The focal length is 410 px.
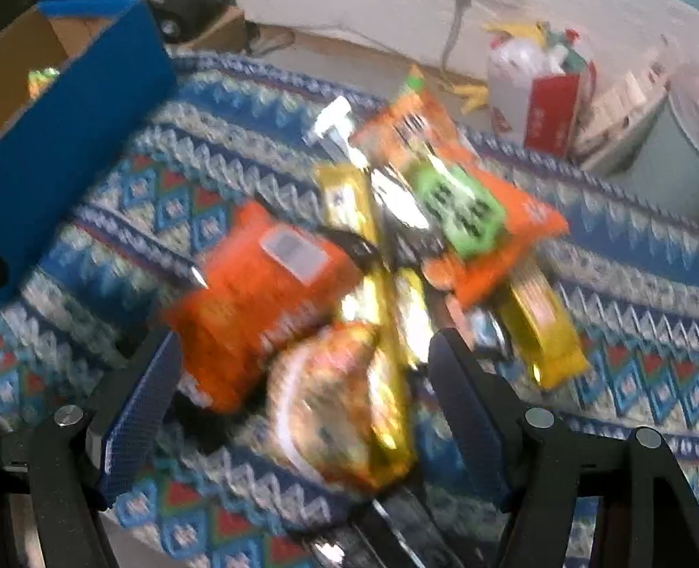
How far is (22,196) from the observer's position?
254mm

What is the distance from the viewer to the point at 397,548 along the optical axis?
19.2 centimetres

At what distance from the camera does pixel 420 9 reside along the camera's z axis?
2.447 ft

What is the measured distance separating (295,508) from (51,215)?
1.025 ft

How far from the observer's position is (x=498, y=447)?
73mm

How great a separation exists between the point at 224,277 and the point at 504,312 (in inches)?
7.40

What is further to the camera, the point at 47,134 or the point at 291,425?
the point at 47,134

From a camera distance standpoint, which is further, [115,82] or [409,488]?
[115,82]

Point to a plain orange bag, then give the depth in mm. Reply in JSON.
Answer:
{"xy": [255, 291], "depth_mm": 216}

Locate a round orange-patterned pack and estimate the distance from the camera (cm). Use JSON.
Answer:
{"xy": [335, 398], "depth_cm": 21.1}

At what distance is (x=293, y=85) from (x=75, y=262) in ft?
0.827

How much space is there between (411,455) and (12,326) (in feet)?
1.035

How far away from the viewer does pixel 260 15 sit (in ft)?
3.015

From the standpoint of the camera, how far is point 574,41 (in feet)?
1.957

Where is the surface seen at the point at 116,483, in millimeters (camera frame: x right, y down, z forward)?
(-45, 42, 66)

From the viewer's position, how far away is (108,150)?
331 mm

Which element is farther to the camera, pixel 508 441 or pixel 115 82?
pixel 115 82

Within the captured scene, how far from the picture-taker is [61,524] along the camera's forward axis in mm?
46

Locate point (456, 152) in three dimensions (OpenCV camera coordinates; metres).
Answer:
(0.069, -0.081, 0.247)
